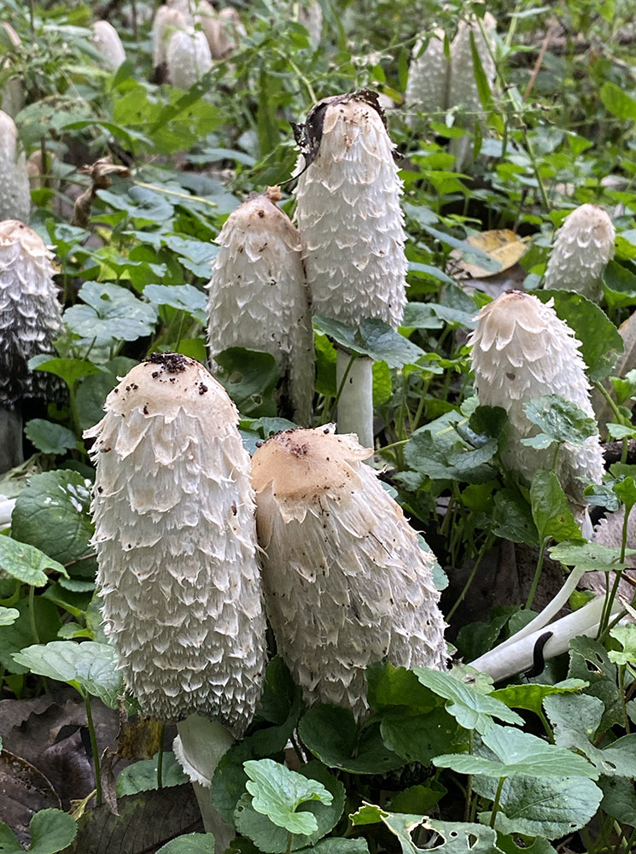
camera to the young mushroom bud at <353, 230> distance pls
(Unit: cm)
Estimated at 57.0 cm.
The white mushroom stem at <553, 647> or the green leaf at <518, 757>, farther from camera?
The farther one is the white mushroom stem.
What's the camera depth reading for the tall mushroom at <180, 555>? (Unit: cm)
42.4 cm from the camera.
